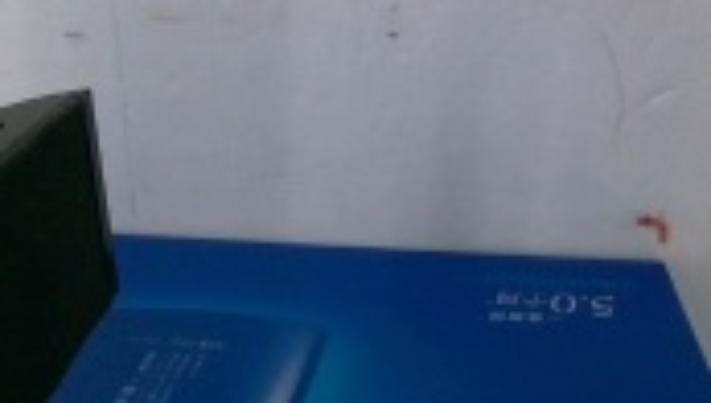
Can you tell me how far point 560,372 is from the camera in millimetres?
203

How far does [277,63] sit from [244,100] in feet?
0.047

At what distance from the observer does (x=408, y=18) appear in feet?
0.776

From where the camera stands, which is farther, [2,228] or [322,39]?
[322,39]

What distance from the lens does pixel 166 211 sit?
0.875 feet

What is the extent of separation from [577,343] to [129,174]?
0.440 ft

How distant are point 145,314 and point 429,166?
0.084 metres

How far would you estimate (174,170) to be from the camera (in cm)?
26.2

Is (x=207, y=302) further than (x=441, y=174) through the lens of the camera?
No

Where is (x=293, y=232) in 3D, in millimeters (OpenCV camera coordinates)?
(-17, 8, 265)

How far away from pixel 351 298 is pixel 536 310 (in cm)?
4.7

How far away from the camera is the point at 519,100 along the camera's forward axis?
0.793ft

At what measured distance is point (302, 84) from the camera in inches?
9.73

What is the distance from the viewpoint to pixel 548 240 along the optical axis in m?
0.256

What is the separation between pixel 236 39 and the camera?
0.803 feet

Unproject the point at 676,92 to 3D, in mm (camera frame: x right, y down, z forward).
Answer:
(88, -30, 235)

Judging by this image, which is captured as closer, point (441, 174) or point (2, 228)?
point (2, 228)

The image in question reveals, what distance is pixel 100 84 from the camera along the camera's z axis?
25.5cm

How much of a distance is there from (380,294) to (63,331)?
143mm

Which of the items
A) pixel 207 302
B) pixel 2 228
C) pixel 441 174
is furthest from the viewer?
pixel 441 174

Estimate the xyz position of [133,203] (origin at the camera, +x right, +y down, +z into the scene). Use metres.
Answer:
(-0.063, 0.000, 0.267)

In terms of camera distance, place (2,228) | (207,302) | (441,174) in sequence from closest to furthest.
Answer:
(2,228), (207,302), (441,174)
